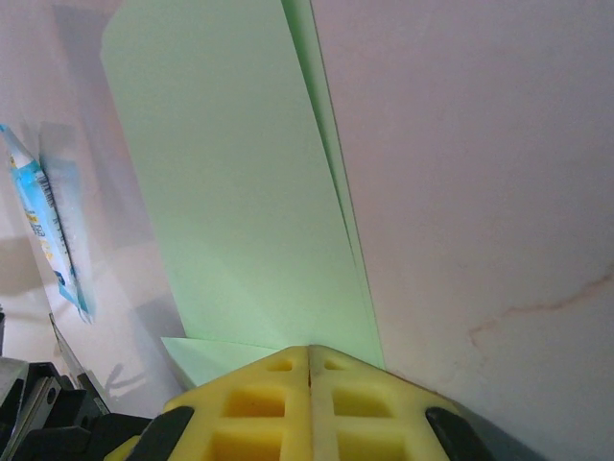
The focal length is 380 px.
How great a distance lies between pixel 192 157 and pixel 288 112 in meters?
0.046

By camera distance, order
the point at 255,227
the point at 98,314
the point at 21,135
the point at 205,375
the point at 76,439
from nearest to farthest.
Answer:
the point at 255,227 < the point at 76,439 < the point at 205,375 < the point at 98,314 < the point at 21,135

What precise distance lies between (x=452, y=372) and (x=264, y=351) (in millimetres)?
62

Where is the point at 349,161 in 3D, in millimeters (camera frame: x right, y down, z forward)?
(8, -12, 68)

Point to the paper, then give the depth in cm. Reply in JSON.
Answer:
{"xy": [230, 192], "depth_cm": 10.0}

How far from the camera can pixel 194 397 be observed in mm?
67

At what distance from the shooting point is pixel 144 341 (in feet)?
0.714

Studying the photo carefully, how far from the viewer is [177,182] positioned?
12.3 cm

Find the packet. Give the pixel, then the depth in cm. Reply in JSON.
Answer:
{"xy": [43, 230], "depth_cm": 30.6}

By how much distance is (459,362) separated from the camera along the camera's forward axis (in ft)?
0.207

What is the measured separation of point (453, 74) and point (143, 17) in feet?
0.322

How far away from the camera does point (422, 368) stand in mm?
69

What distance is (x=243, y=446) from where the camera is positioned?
6.0 centimetres

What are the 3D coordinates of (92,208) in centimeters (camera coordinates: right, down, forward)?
(-12.7, -1.3, 22.3)

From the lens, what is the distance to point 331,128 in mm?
69

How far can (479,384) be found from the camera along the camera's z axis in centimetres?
6.1

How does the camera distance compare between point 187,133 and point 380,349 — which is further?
point 187,133

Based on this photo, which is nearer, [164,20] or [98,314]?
[164,20]

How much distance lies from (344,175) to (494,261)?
0.029 meters
